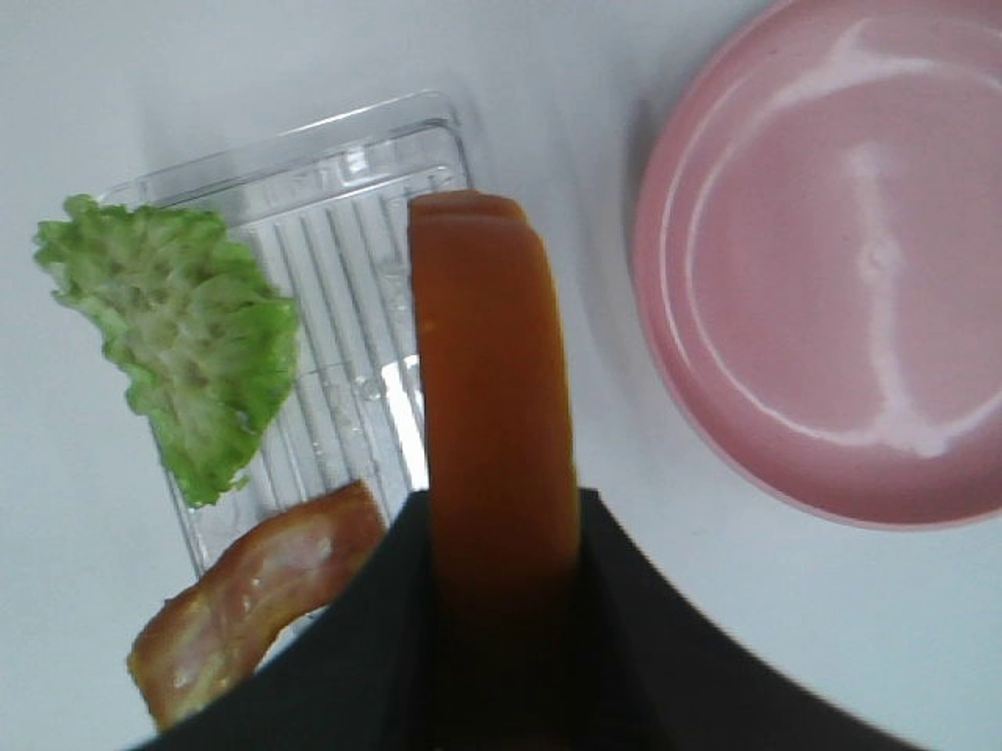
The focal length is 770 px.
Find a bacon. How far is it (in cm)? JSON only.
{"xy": [301, 556], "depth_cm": 31.8}
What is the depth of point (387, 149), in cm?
31.3
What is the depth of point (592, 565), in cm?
9.3
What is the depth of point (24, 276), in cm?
31.8
